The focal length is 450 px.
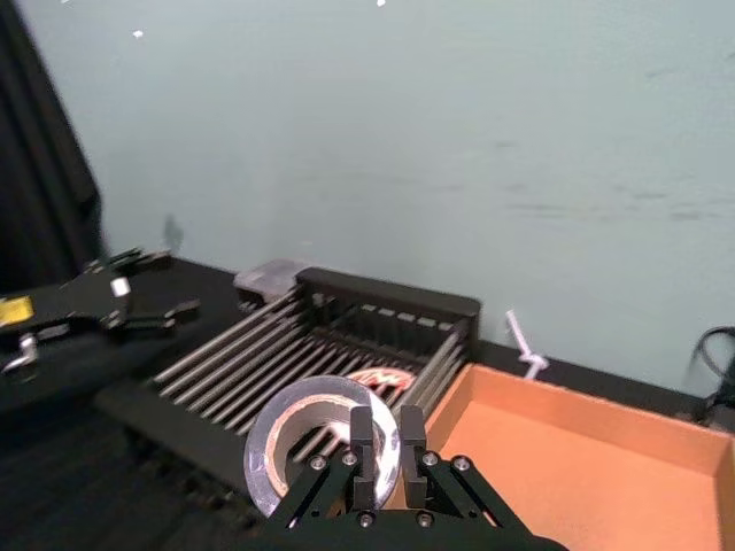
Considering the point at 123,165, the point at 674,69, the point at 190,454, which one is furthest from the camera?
the point at 123,165

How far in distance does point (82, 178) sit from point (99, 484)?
79.2cm

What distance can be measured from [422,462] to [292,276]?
18.89 inches

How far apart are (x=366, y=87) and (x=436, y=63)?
0.089 meters

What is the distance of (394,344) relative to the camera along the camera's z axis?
0.475 meters

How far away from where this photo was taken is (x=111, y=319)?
14.50 inches

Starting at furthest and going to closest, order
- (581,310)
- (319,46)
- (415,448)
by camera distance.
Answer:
(319,46) > (581,310) > (415,448)

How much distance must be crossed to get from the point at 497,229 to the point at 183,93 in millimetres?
523

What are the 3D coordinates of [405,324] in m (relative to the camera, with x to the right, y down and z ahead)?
(0.038, 0.045, 0.488)

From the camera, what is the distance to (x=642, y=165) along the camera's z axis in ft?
1.233

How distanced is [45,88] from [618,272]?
41.79 inches

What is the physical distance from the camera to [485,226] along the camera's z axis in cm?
47.8

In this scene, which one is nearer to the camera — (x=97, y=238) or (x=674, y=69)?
(x=674, y=69)

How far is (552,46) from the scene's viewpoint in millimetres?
382

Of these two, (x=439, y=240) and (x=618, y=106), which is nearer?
(x=618, y=106)

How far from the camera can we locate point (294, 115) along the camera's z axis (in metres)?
0.573

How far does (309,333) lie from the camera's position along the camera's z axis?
0.532 m

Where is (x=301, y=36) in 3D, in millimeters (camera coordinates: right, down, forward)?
(-80, -287, 524)

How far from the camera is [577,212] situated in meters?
0.419

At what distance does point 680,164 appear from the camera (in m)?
0.361

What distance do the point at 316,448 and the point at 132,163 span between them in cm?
71.0

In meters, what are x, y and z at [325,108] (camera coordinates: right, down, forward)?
(-0.054, -0.209, 0.542)

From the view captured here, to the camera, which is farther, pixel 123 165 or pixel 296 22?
pixel 123 165
